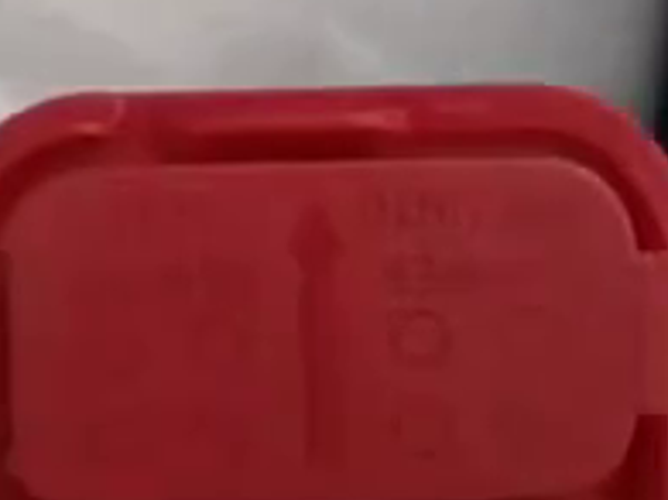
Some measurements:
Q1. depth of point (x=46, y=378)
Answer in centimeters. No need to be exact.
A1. 7

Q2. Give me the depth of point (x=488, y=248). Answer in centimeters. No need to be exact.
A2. 7

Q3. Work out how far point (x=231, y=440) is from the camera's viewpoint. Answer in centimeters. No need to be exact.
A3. 7

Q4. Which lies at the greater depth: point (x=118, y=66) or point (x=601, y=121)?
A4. point (x=118, y=66)

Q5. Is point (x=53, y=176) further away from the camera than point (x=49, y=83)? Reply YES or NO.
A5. NO

